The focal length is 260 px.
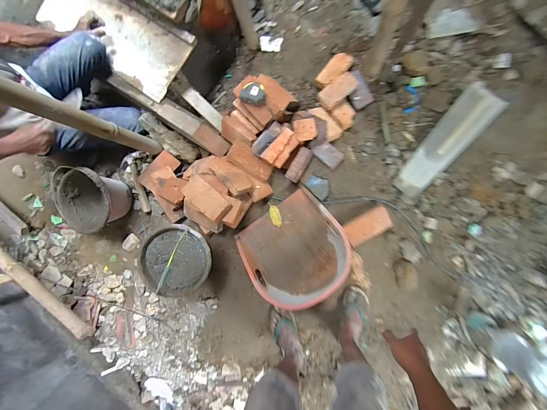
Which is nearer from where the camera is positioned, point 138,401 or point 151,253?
point 151,253

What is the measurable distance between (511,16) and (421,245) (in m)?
1.09

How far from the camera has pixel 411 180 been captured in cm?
112.6

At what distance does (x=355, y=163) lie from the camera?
3.842 feet

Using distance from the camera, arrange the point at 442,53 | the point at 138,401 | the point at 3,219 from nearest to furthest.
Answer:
the point at 442,53 < the point at 138,401 < the point at 3,219

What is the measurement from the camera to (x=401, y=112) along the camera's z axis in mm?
1173

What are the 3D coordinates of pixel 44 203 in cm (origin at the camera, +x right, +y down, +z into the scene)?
(-130.0, -0.6, 148.4)

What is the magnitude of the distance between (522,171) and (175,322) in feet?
5.54

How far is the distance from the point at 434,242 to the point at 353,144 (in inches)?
22.03

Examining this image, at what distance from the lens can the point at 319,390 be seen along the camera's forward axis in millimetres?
1173

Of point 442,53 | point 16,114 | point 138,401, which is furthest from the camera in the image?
point 138,401

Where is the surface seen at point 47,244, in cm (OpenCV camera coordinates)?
(-125.6, 21.8, 145.0)

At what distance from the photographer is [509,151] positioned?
1.16m

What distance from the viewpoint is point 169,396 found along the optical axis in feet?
4.31

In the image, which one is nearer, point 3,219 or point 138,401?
point 138,401

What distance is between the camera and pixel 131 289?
4.460 ft

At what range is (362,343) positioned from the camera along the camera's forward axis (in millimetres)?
1181

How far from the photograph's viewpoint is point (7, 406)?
3.377ft

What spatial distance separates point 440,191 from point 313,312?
2.579 feet

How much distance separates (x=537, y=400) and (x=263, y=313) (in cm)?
114.7

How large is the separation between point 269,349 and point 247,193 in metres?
0.73

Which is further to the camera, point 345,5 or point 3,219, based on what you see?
point 3,219

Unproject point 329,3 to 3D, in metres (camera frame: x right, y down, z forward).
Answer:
(0.273, -0.992, 1.282)
